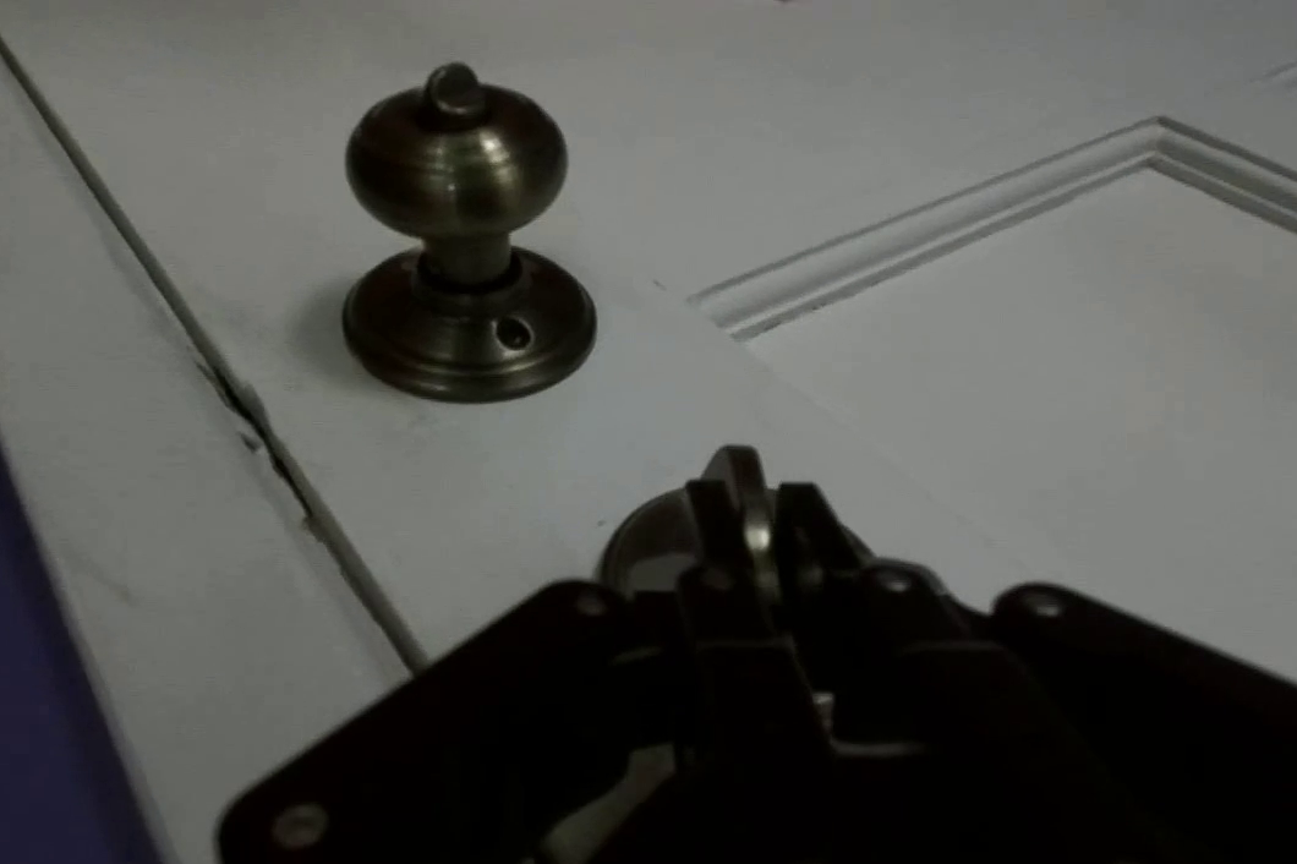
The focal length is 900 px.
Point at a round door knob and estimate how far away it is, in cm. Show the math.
Position in the image: (465, 316)
Endpoints: (469, 69), (469, 400)
Apparent size = 400 - 69 = 331 px
Real size ≈ 7.8 cm
Distance = focal length · real size / apparent size = 900 · 7.8 / 331 = 21.2 cm
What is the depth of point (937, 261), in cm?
33.2
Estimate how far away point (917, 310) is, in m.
0.309
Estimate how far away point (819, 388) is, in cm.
27.6
